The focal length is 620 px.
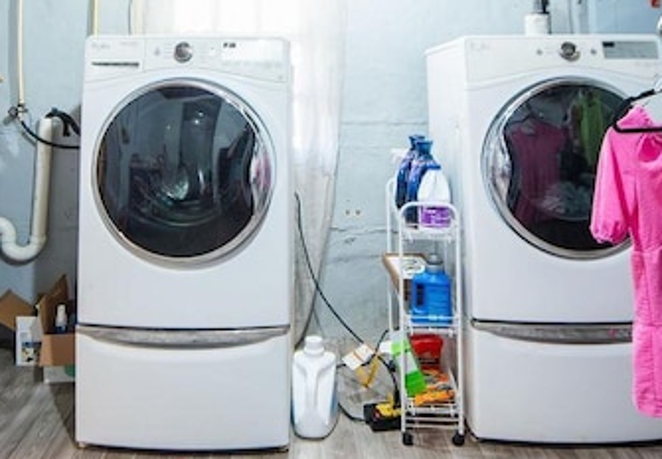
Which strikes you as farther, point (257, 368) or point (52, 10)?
point (52, 10)

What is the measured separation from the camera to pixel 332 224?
3.02 meters

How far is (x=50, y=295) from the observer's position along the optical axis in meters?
2.70

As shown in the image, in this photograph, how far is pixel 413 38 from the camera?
300 centimetres

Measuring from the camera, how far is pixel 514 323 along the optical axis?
2239mm

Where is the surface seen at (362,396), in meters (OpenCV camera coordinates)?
(0.12, 0.69, 2.66)

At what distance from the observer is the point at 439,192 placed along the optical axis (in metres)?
2.32

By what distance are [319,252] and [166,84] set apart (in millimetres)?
1160

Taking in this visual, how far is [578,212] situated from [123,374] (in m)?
1.67

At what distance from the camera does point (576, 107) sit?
225 cm

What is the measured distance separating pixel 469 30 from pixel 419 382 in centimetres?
169

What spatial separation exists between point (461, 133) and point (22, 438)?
6.40 ft

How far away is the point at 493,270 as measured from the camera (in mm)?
2228

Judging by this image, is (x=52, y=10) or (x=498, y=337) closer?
(x=498, y=337)

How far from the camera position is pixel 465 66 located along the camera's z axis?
86.9 inches

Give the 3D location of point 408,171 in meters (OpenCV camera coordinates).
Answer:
(0.30, -0.23, 2.48)

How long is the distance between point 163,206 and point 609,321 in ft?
5.23

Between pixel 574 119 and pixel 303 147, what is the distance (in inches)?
46.8

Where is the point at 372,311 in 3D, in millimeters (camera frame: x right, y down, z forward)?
(193, 390, 3069)

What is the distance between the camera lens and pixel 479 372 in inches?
89.2
